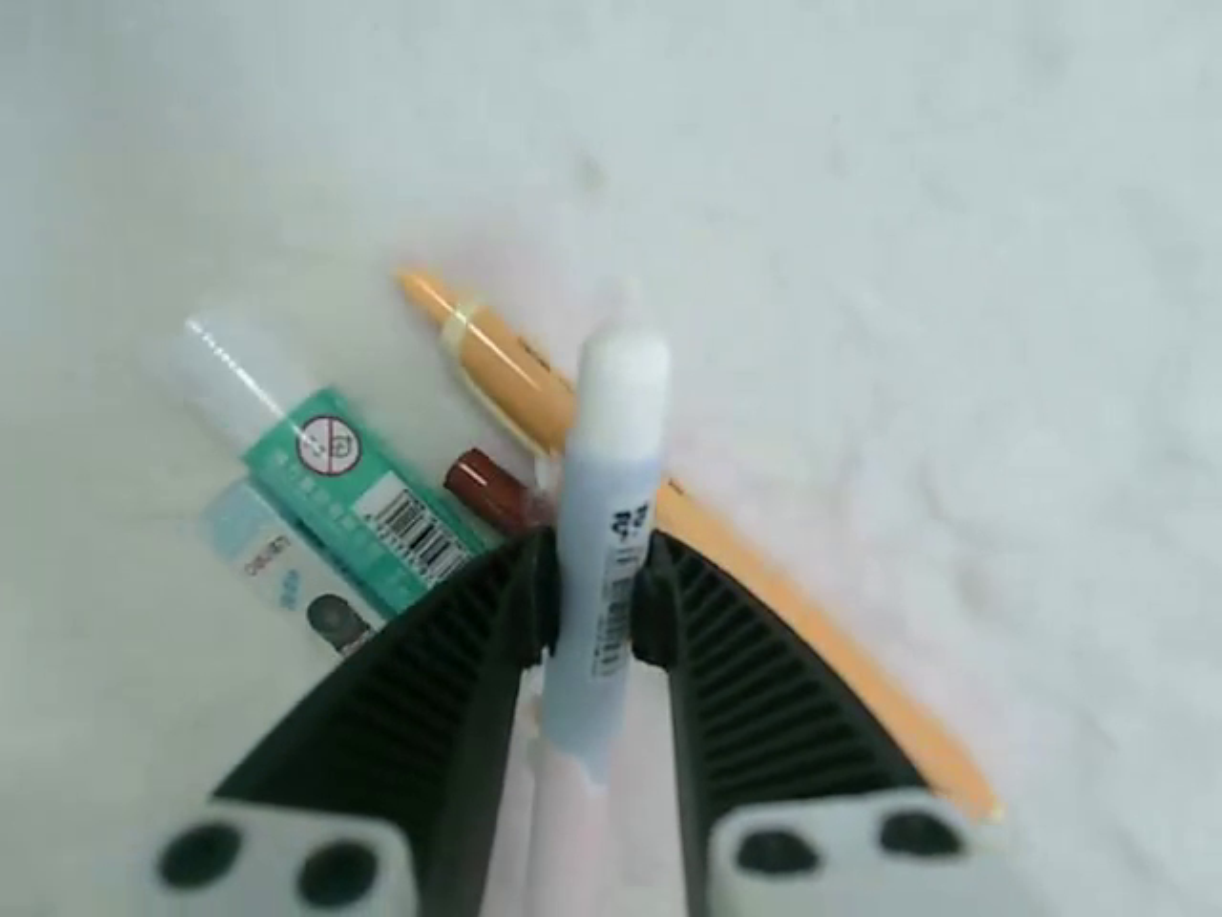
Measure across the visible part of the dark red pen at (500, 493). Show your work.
Real size ≈ 1.0 cm
Edge pixels: (482, 519), (514, 475)
Size in pixels = sqrt((514 - 482)^2 + (519 - 475)^2) = 54 px
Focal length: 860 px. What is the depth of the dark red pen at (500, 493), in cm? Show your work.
Distance = focal length * real size / size in pixels = 860 * 1.0 / 54 = 15.9 cm
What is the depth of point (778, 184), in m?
0.154
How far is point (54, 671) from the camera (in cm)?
19.5
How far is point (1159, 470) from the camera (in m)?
0.160
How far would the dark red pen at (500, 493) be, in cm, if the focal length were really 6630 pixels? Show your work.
Distance = focal length * real size / size in pixels = 6630 * 1.0 / 54 = 122.8 cm
